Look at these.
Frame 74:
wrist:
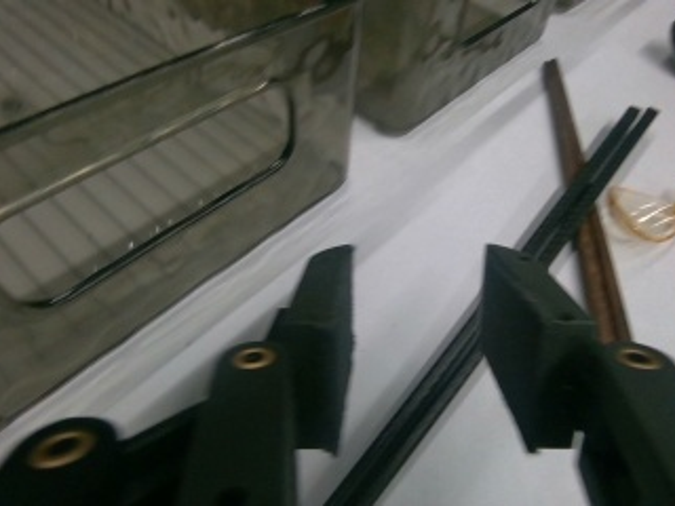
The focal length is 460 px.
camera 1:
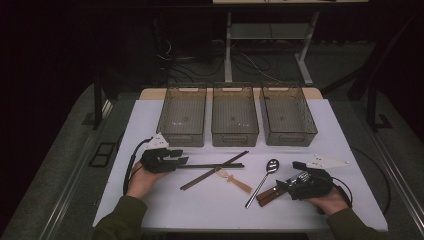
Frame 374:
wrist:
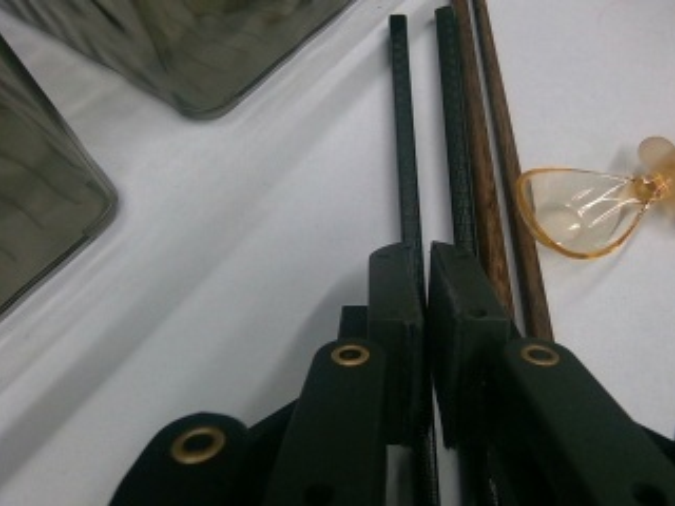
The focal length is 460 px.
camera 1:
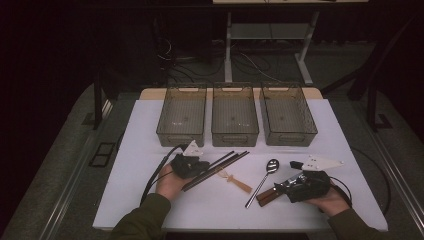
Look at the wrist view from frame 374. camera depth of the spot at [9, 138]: 9cm
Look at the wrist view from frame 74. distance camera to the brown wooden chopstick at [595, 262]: 17cm
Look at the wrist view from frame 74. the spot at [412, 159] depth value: 20cm
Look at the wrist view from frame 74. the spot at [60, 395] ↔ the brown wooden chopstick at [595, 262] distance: 18cm
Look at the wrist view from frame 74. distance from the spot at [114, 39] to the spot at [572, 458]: 27cm
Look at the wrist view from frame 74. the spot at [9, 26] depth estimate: 24cm
